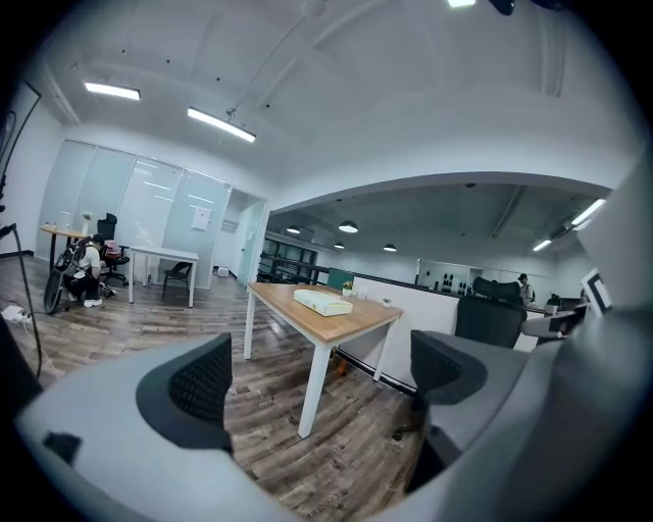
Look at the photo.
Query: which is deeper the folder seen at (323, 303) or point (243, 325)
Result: point (243, 325)
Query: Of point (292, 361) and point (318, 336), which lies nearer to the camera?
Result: point (318, 336)
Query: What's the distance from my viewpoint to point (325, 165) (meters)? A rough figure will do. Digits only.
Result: 2.5
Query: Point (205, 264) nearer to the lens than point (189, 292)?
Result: No
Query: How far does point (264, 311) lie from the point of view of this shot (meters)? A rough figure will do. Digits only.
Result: 2.6
